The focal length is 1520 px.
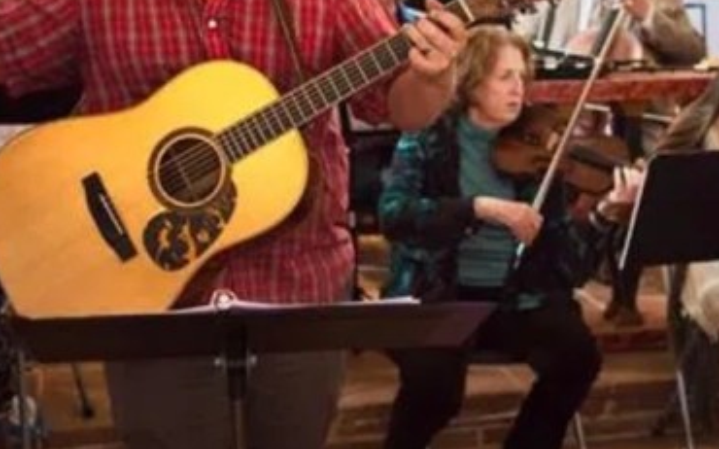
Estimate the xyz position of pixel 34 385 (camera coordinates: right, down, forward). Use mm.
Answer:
(-1042, 517, 4898)

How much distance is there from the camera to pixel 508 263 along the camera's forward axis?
4160mm

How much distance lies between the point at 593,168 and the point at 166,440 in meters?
1.94

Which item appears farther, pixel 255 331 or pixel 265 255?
pixel 265 255

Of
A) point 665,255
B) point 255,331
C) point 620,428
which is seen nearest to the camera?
point 255,331

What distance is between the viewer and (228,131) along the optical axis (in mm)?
2646

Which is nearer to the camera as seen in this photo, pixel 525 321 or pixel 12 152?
pixel 12 152

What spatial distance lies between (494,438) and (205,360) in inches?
89.3

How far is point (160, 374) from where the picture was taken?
8.71ft

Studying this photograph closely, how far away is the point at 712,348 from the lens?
4644mm

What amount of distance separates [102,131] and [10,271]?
0.96 feet

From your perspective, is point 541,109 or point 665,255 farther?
point 541,109

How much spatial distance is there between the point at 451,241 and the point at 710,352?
1.09 meters

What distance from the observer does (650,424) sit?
4930 mm

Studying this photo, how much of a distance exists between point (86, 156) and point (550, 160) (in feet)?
5.94

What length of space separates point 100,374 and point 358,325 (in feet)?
9.48

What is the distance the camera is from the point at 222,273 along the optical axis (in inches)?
107

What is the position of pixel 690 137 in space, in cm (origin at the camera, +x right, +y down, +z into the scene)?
(98, -26, 447)

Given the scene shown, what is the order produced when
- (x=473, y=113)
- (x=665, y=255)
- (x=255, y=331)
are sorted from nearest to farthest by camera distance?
(x=255, y=331) → (x=665, y=255) → (x=473, y=113)

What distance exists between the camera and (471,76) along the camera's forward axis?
4.11m

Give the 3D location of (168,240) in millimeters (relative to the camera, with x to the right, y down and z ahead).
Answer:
(-336, 27, 2675)

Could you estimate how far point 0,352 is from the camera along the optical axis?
3.91 meters

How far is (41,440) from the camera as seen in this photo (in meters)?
4.47
